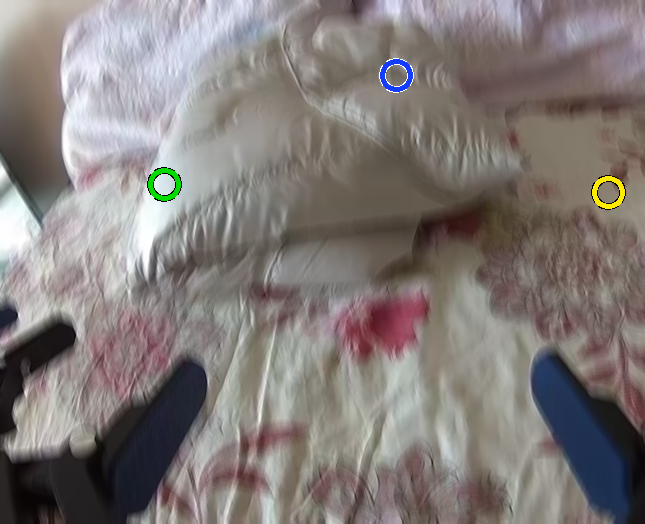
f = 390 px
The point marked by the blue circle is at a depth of 0.33 metres.
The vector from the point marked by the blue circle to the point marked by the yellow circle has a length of 0.23 metres.
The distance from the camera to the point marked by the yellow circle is 0.28 metres.
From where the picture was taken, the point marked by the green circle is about 0.30 metres away.
